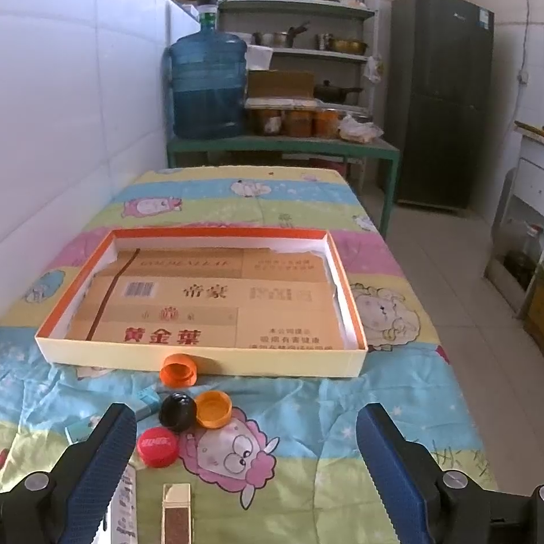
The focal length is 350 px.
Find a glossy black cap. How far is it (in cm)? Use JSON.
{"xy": [177, 411], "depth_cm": 25.2}
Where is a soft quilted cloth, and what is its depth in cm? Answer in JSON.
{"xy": [313, 494], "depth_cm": 21.5}
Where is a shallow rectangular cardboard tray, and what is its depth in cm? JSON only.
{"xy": [197, 360], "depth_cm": 28.8}
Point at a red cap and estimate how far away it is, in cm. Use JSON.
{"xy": [157, 448], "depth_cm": 23.0}
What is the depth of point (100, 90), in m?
0.556
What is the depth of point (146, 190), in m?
0.700
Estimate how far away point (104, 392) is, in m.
0.281
